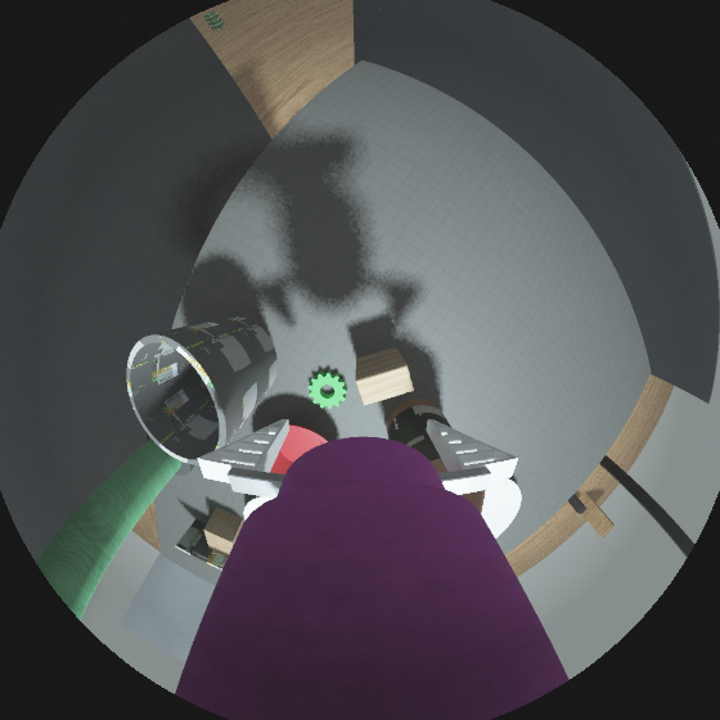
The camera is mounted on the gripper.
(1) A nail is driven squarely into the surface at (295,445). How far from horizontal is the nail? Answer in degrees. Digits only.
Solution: 90
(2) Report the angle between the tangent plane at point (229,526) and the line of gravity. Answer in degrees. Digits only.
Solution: 0
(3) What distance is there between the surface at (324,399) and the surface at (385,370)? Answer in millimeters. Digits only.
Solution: 84
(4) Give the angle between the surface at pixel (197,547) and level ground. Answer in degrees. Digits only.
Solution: 77
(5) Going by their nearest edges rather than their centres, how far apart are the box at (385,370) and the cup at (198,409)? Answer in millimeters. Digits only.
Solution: 76
